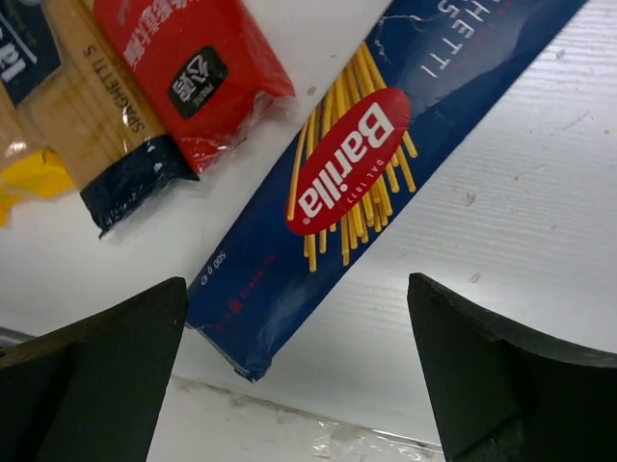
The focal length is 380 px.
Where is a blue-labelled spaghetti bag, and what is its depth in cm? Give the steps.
Location: (422, 79)
Opposite edges: (317, 107), (415, 191)
Apparent span = √((415 - 317)² + (191 - 107)²) = 129 px
Actual span ≈ 6.3 cm
Distance from the camera = focal length · actual span / apparent span = 380 · 6.3 / 129 = 18.6 cm
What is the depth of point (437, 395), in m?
0.12
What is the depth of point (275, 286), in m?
0.20
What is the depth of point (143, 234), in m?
0.26
